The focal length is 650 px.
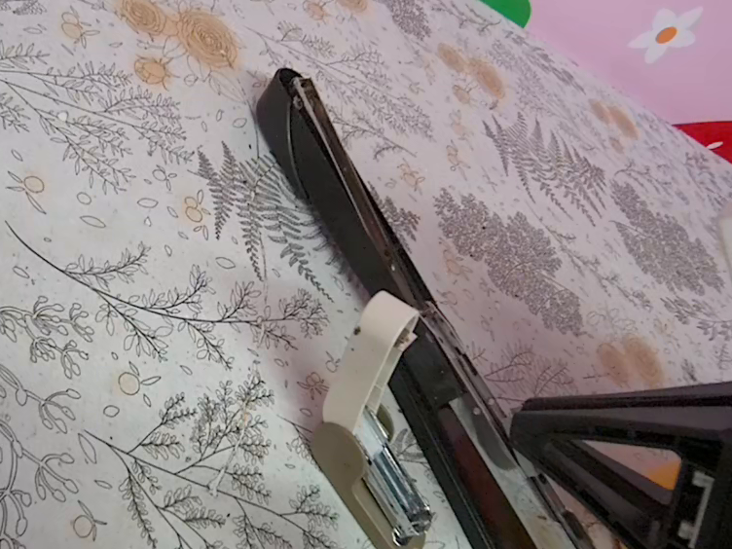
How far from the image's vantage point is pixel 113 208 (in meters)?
0.28

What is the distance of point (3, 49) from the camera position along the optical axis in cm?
27.2

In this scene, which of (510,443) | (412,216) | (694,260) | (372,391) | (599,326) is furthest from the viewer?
(694,260)

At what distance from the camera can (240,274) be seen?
31.0cm

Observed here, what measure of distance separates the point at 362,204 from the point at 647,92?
613 millimetres

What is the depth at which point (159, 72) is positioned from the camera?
336mm

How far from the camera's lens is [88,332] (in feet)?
0.79

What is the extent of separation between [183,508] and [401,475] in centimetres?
10.0

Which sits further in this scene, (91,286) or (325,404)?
(325,404)

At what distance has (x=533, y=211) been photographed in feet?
1.76

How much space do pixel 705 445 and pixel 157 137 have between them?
25.2cm

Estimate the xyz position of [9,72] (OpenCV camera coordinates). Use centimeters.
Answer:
(-16.2, -8.7, 26.8)

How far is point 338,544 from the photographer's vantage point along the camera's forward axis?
10.90 inches

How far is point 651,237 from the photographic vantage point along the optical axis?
25.88 inches

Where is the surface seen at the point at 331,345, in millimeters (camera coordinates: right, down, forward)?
(-20, 33, 328)

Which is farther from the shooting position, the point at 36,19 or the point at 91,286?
the point at 36,19

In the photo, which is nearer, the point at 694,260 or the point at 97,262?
the point at 97,262

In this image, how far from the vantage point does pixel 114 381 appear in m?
0.24

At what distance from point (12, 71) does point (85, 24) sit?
0.06m

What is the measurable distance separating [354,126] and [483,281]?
0.12m

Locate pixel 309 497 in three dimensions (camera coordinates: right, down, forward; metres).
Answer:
(-0.026, 0.088, 0.277)

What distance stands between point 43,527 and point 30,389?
0.04 meters

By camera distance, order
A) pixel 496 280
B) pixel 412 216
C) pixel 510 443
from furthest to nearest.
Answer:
pixel 496 280, pixel 412 216, pixel 510 443
